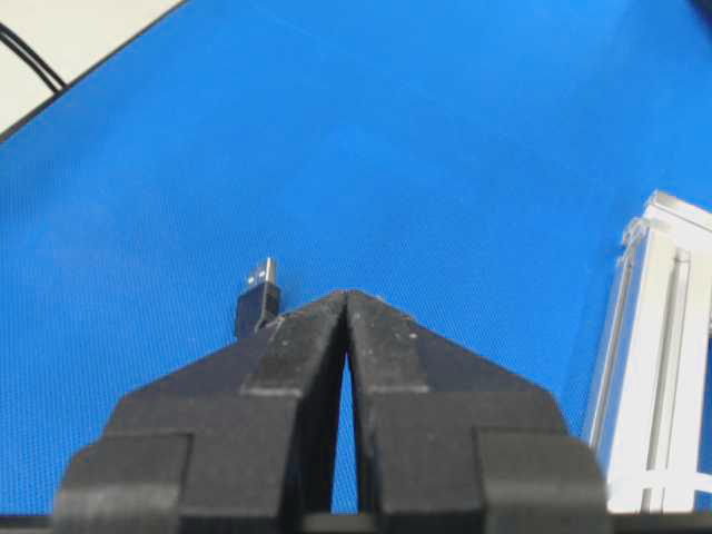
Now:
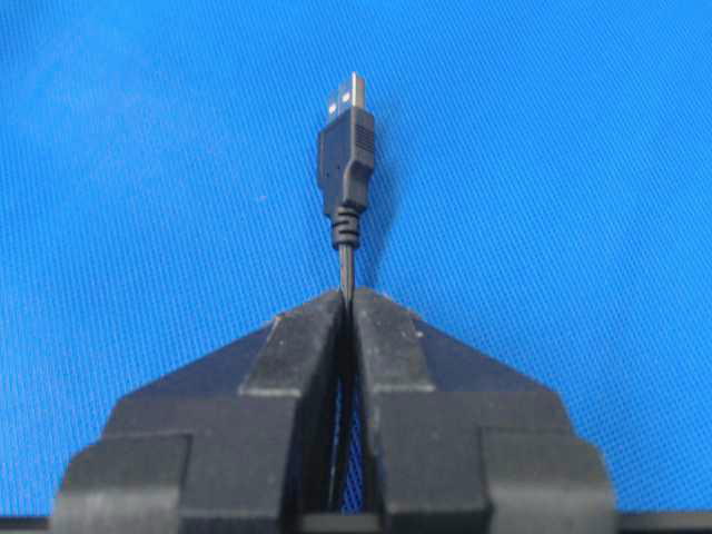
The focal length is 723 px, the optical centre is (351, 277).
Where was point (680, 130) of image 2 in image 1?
[501, 322]
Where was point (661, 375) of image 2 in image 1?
hidden
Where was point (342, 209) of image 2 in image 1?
hidden
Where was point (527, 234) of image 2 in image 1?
hidden
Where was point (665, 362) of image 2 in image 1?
hidden
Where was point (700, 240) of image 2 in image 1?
hidden
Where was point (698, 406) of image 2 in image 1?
hidden
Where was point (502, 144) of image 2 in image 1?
hidden
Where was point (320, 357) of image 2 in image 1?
on the gripper
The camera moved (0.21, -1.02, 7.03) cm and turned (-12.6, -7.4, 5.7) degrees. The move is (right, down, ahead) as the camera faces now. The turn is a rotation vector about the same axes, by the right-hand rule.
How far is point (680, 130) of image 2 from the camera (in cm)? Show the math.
In image 1: (501, 322)
Lens distortion: small
Corrected for the turn = (501, 322) rotated by (12.6, 7.4, -5.7) degrees = (600, 140)
Parallax in x = 600 − 680 = -80 px
Pixels from centre = 600 − 351 = 249 px
Depth = (focal length × move right − pixels from centre × move ahead) ÷ parallax = (723 × 0.21 − 249 × 7.03) ÷ (-80) = (151.83 − 1750.47) ÷ (-80) = -1598.64 ÷ (-80) = 20.0 cm
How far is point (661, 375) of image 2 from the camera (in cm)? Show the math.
In image 1: hidden, so can't triangulate
Depth ≈ 16.8 cm
